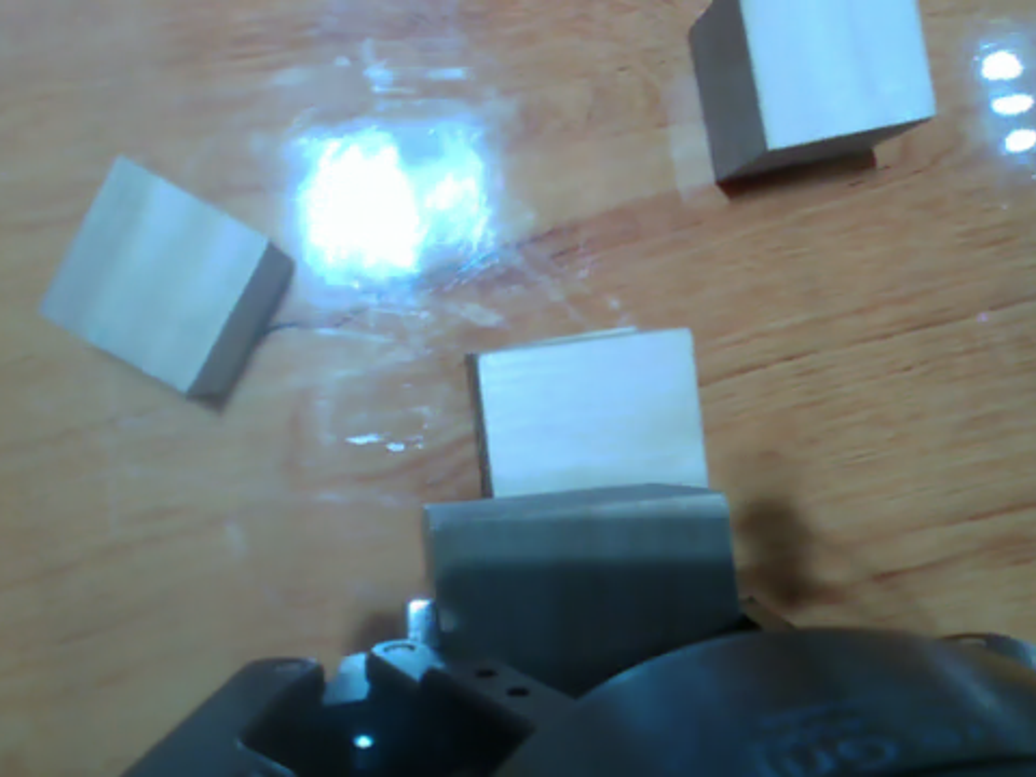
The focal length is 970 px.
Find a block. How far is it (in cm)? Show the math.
Location: (169, 288)
Edge pixels: (78, 234), (259, 334)
Apparent span = √((259 − 78)² + (334 − 234)²) = 207 px
Physical span ≈ 7.7 cm
Distance from the camera = focal length × physical span / apparent span = 970 × 7.7 / 207 = 36.1 cm
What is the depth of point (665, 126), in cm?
38.8
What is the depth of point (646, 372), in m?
0.273
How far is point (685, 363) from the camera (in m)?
0.273
